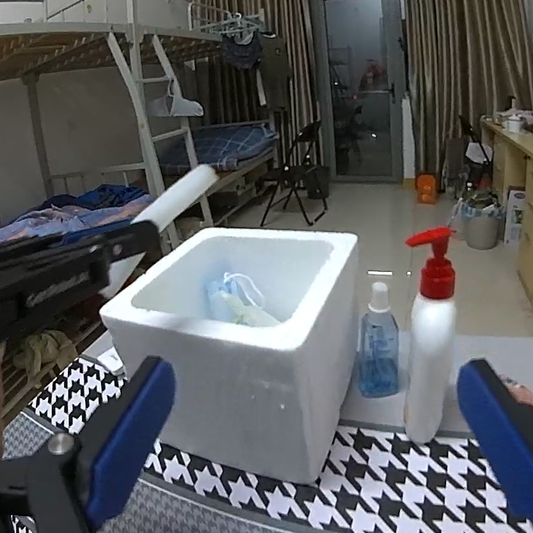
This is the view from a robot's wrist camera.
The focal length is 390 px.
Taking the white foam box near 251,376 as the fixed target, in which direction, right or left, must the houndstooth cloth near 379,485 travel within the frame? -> left
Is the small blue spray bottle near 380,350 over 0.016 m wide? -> yes
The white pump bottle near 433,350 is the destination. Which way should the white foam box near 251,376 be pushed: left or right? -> right
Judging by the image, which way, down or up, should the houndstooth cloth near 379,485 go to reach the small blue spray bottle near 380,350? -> up
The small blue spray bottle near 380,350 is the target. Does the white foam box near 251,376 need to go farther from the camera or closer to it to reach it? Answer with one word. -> farther
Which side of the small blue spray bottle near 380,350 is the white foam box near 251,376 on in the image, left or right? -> left
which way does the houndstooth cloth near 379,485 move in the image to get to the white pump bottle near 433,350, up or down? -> up
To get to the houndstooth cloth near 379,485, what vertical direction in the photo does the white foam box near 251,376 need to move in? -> down
